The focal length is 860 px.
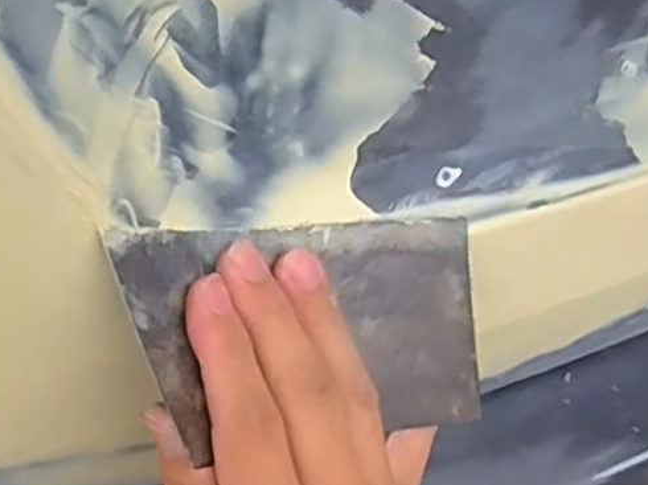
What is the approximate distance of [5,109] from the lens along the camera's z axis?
22.2cm

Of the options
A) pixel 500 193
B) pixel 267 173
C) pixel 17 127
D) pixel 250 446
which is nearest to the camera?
pixel 17 127

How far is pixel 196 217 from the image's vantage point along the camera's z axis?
275 millimetres

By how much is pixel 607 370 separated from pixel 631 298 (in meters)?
0.07

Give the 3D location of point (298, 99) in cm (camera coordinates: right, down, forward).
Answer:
(-0.8, -4.6, 28.1)

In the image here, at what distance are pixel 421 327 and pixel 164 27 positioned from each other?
5.36 inches

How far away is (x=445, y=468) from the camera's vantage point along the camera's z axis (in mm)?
429

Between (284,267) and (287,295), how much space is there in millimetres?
10

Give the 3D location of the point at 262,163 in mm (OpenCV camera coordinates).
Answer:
(-20, -26, 284)

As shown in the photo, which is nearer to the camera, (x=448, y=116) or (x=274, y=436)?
(x=274, y=436)

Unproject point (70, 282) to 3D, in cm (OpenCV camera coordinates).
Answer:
(-7.8, 1.2, 26.3)

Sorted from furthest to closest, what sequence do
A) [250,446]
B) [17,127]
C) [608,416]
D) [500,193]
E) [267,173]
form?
[608,416], [500,193], [267,173], [250,446], [17,127]

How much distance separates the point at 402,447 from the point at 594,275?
13.2cm

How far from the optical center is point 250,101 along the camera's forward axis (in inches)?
10.74

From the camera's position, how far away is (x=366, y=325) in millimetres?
302

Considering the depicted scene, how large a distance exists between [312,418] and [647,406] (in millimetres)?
272

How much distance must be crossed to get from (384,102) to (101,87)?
0.10 m

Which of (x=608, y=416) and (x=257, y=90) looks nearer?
(x=257, y=90)

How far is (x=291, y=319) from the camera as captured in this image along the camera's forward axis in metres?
0.27

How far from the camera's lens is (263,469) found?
250 millimetres

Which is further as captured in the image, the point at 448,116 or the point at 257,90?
the point at 448,116

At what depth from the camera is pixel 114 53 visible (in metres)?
0.24

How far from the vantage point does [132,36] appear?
24.1cm
